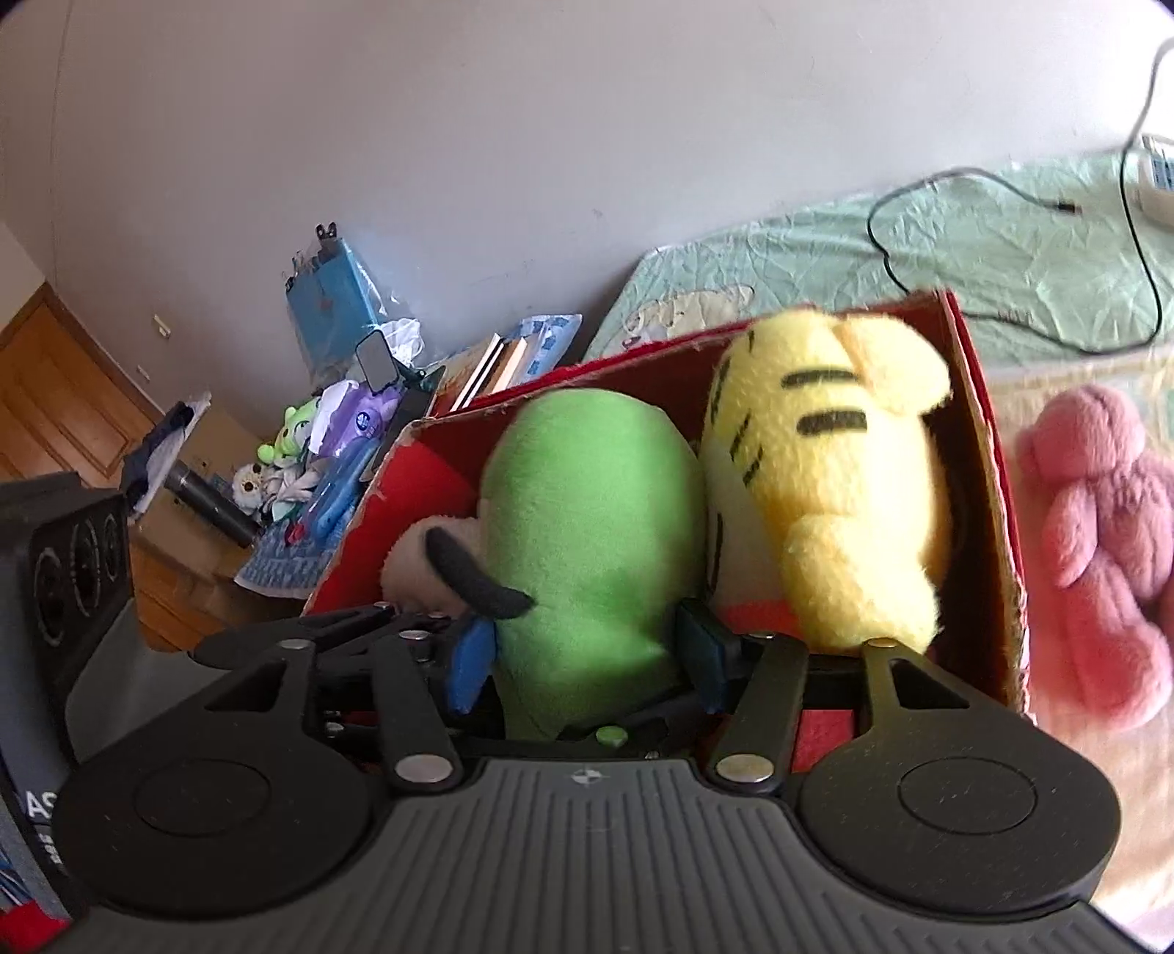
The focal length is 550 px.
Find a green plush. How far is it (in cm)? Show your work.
Location: (587, 529)
Edges: (487, 571), (704, 551)
Size in the image = √((704 − 487)² + (571 − 551)²) = 218 px
Real size ≈ 5.8 cm
Distance from the camera = focal length × real size / size in the image = 550 × 5.8 / 218 = 14.6 cm
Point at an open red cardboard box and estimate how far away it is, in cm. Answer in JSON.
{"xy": [986, 456], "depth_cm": 11.1}
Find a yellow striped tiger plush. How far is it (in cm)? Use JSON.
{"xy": [837, 470], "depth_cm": 10.9}
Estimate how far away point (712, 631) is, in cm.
10.9
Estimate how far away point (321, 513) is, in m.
0.642
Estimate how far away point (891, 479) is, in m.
0.109
